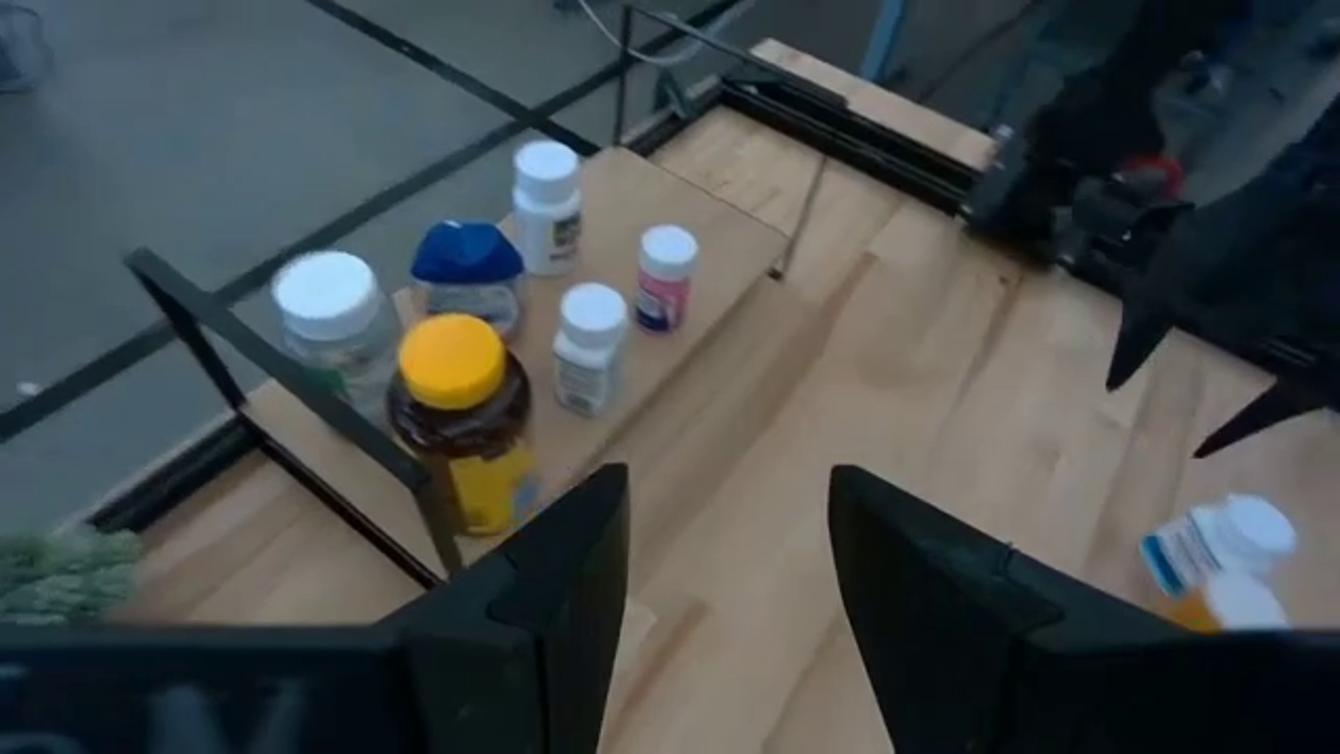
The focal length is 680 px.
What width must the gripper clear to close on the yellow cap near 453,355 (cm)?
4.6 cm.
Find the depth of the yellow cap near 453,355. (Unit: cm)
31.7 cm.
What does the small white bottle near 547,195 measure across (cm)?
4.7 cm.
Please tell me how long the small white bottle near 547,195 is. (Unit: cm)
10.0 cm.
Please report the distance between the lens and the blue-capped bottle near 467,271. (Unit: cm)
42.5 cm.
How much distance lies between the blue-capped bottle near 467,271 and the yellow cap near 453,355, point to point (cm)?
12.4 cm.
